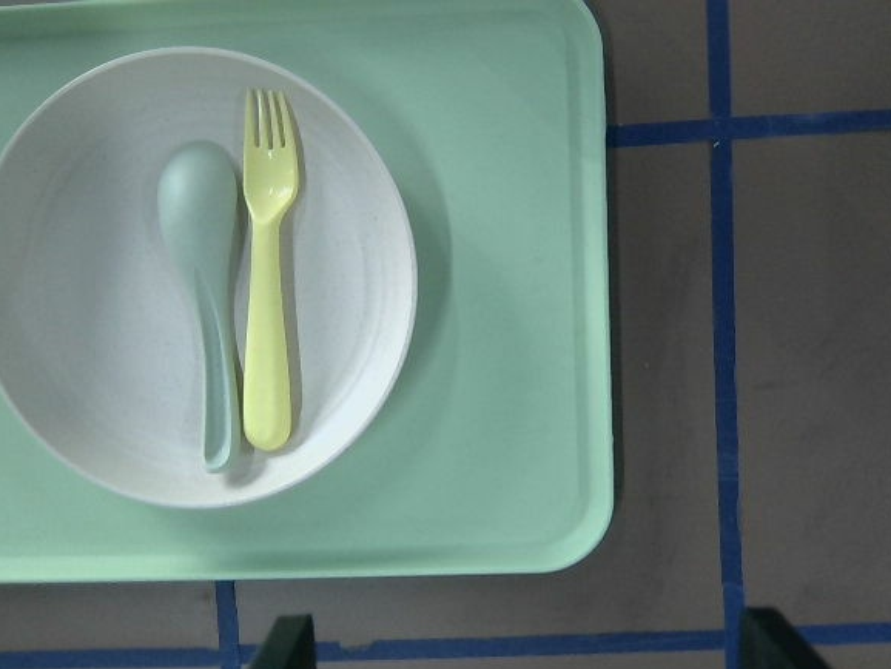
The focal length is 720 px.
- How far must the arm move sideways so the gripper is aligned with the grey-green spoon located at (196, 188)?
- Close to 13.5 cm to the left.
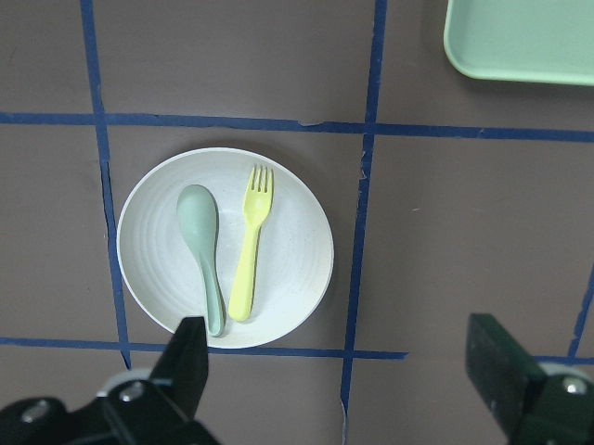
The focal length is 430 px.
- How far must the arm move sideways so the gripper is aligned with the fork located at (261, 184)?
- Close to 5.6 cm to the left.
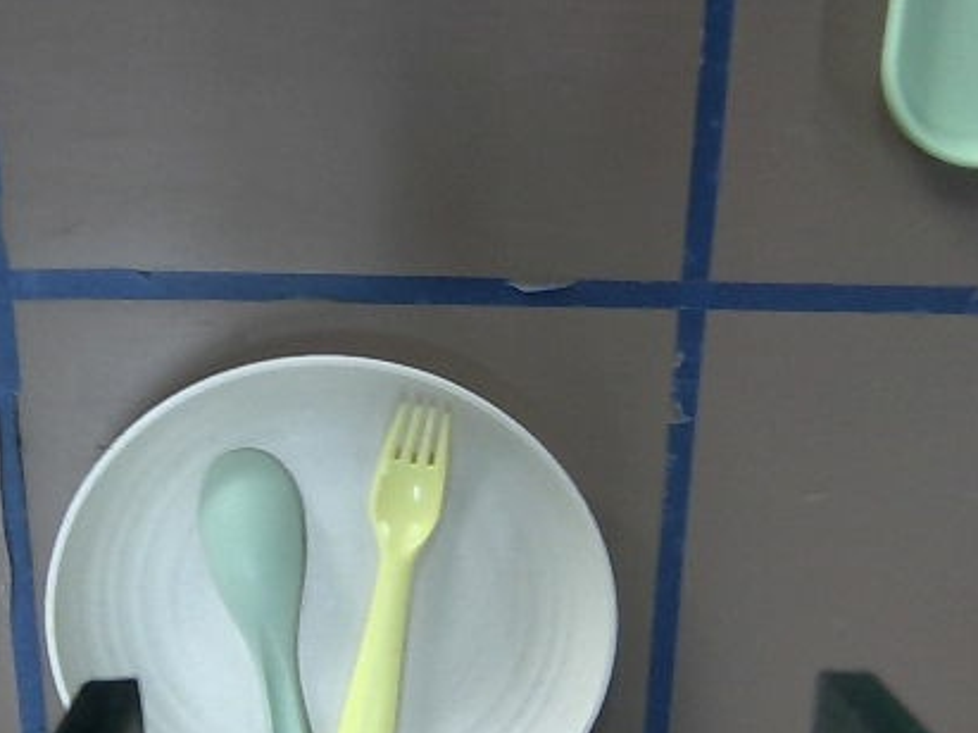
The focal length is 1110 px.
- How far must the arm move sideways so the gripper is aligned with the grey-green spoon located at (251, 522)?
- Close to 6.6 cm to the left.
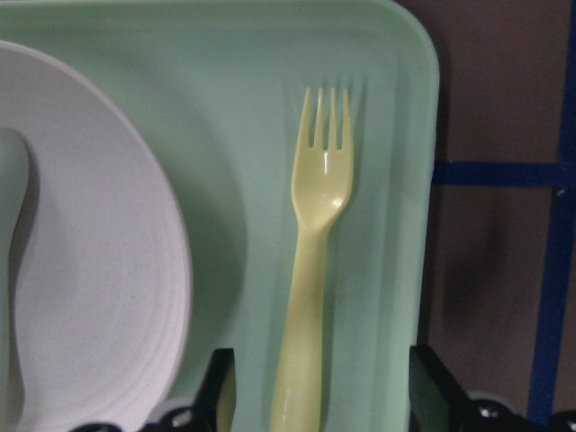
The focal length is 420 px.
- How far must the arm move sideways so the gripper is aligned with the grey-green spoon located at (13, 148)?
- Close to 13.9 cm to the left.
